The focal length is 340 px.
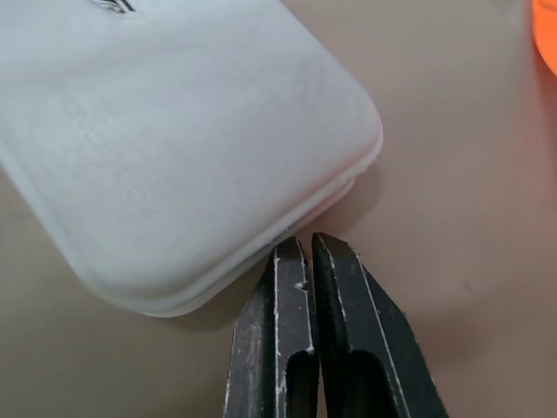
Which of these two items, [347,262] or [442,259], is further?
[442,259]

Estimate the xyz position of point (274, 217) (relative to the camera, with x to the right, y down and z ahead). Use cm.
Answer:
(0.0, 0.2, 8.1)

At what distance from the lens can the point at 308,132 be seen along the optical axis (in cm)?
9.0

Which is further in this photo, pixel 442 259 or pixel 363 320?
pixel 442 259

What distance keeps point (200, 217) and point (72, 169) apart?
3.2 centimetres

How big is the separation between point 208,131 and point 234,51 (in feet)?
0.093

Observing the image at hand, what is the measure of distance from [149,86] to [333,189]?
0.056 metres

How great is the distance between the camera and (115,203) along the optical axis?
0.077m

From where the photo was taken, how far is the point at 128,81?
0.091m

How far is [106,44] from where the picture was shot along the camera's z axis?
9.4 centimetres

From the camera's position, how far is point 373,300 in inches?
2.63

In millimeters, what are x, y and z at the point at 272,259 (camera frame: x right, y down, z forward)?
(0, 11, 73)

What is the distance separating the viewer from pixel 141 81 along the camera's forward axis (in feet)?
0.300

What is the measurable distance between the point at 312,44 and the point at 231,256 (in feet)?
0.227

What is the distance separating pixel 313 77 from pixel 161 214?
5.7 centimetres

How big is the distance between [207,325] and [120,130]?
53mm

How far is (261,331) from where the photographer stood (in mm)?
63

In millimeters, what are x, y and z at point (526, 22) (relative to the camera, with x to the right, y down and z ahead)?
(119, -88, 160)

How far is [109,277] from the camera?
72 mm

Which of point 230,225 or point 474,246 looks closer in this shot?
point 230,225

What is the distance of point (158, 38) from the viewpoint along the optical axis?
9.7cm
